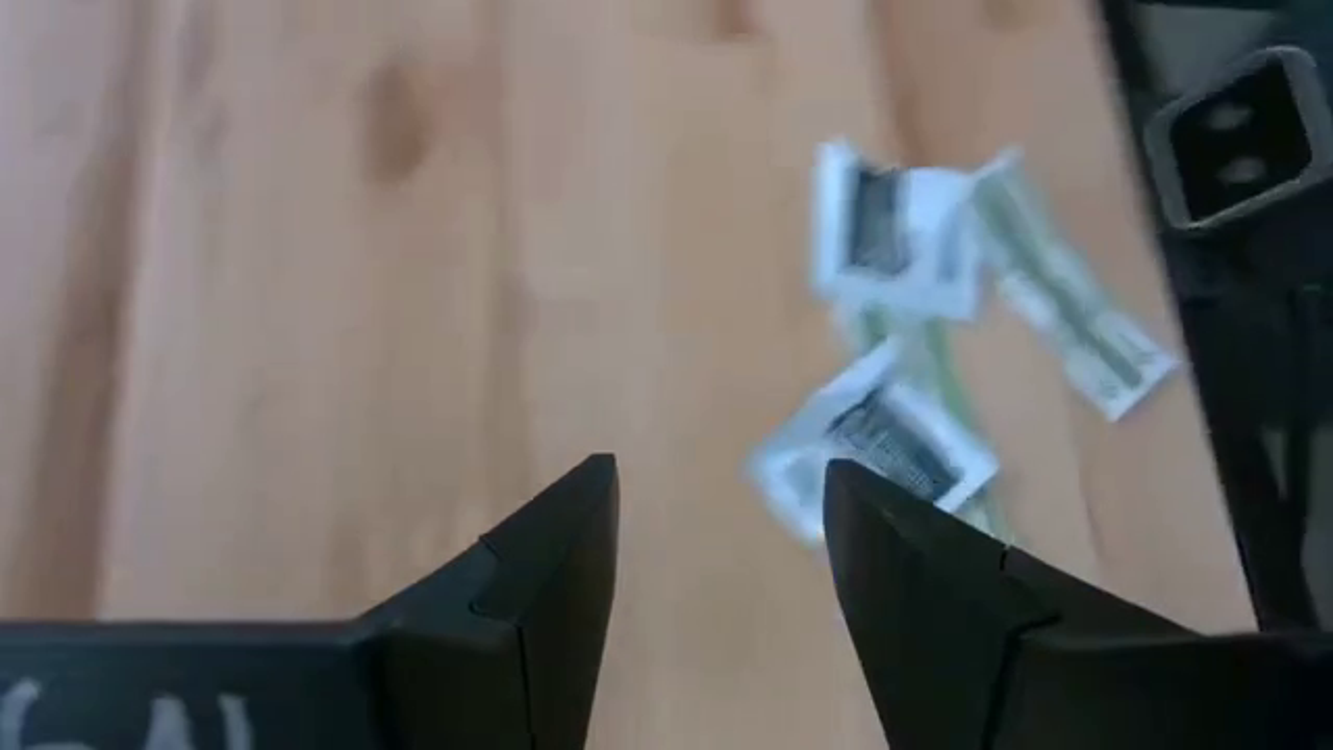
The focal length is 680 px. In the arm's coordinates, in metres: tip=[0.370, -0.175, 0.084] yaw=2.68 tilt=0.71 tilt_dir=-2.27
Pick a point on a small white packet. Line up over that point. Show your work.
Small white packet: at (896, 259)
Spot straight below the gripper: (655, 544)
Error right in the image ≈ 0.074 m
Error up in the image ≈ 0.087 m
Image right, in the arm's axes = (cos(yaw), sin(yaw)) = (cos(2.68), sin(2.68)) = (-0.895, 0.445)
Image up, in the arm's axes = (-sin(yaw), cos(yaw)) = (-0.445, -0.895)
Move = error right × image right + error up × image up = 0.074 × (-0.895, 0.445) + 0.087 × (-0.445, -0.895) = (-0.105, -0.045) m
New position = tip + move = (0.370, -0.175) + (-0.105, -0.045) = (0.265, -0.220) m
Distance to move = √((-0.105)² + (-0.045)²) = 0.114 m
Lined up already (within 0.02 m)? 0.114 ≥ 0.02, so no
